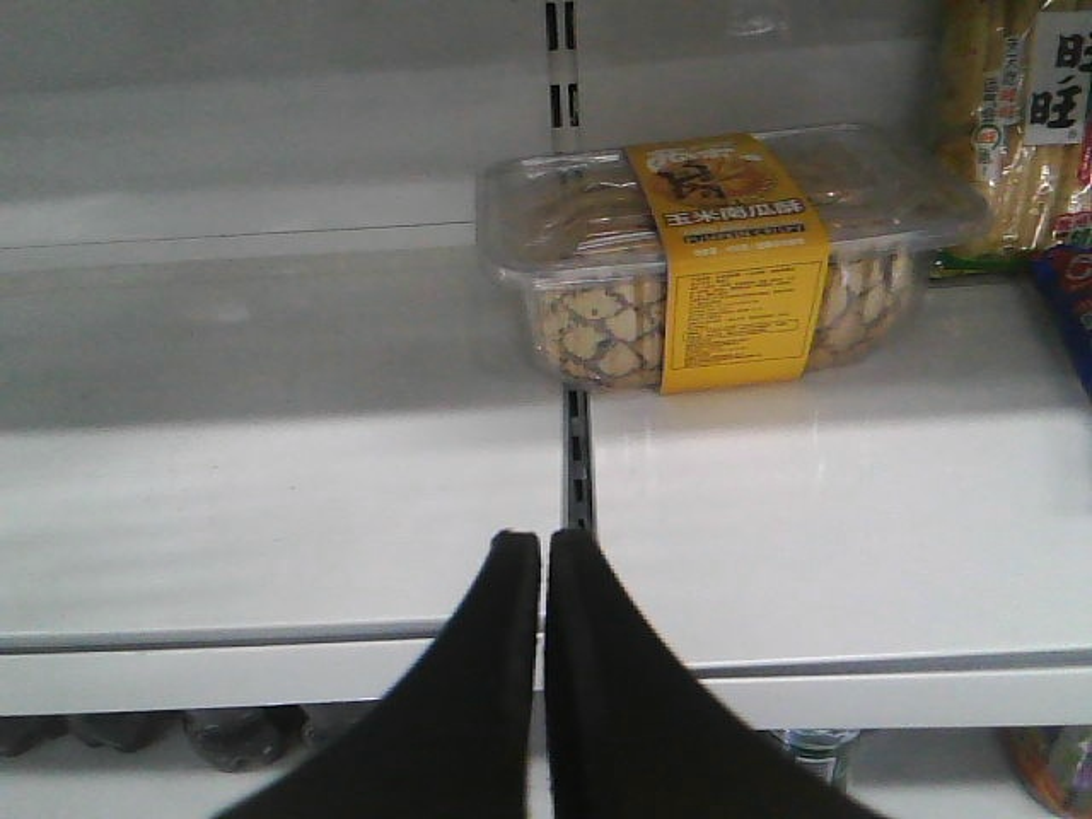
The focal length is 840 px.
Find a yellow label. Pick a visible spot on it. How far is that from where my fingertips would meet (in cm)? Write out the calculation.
Where the fingertips would meet: at (546, 595), depth: about 12.0 cm
Yellow label: at (744, 239), depth: about 38.2 cm
Ahead = object depth - fingertip depth = 38.2 - 12.0 = 26.2 cm
Right of the fingertips: about 9.0 cm
Down from the fingertips: about -9.5 cm
Distance = sqrt(ahead^2 + right^2 + down^2) = sqrt(26.2^2 + 9.0^2 + (-9.5)^2) = 29.3 cm
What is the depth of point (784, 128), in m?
0.50
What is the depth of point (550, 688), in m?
0.10
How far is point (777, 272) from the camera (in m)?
0.38
